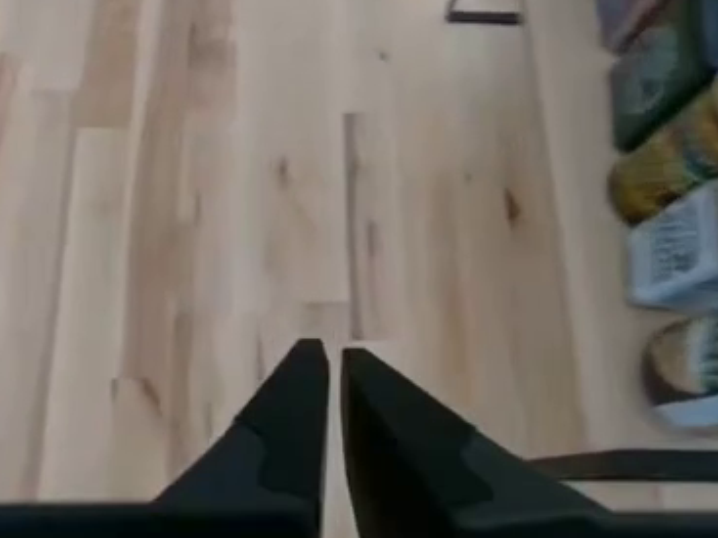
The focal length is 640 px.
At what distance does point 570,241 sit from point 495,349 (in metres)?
0.151

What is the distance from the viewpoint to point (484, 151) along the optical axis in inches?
21.67

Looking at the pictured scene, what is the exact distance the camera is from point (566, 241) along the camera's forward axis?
1.211ft

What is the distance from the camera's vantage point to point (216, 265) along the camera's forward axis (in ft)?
1.596

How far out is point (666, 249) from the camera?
0.328 m

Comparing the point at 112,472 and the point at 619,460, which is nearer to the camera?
the point at 619,460

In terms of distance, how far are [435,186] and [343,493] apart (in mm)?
252

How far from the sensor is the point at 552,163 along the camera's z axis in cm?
38.4

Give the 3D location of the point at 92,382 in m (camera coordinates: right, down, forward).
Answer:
(-0.196, 0.083, 0.445)

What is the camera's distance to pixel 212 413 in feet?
1.483

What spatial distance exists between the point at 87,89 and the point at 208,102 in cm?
10.5

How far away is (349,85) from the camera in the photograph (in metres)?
0.553

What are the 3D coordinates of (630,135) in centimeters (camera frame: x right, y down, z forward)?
(15.0, -7.5, 37.6)

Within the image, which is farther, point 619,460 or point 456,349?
point 456,349

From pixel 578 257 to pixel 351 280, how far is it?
0.601 feet

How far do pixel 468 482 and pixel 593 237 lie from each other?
33.2 centimetres

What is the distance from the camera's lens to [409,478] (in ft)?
0.227

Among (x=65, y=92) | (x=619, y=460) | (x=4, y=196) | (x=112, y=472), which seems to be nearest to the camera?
(x=619, y=460)

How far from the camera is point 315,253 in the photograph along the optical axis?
0.501 meters

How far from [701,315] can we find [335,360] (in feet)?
0.731

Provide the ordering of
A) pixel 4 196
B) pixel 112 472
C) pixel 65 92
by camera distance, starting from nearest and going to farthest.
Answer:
pixel 112 472 < pixel 4 196 < pixel 65 92

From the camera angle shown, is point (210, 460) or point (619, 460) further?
point (619, 460)

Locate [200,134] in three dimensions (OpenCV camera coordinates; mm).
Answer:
(-134, -113, 519)
